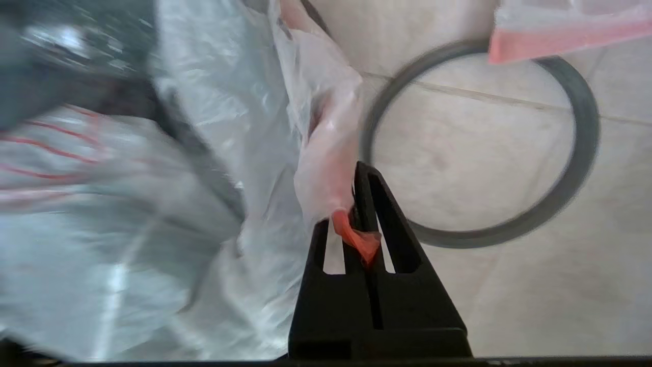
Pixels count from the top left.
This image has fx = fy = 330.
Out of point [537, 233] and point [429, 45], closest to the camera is point [429, 45].
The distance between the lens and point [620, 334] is 49 centimetres.
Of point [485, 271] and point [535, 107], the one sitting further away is point [485, 271].
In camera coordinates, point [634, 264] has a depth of 44 centimetres.
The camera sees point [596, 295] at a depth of 47 centimetres.
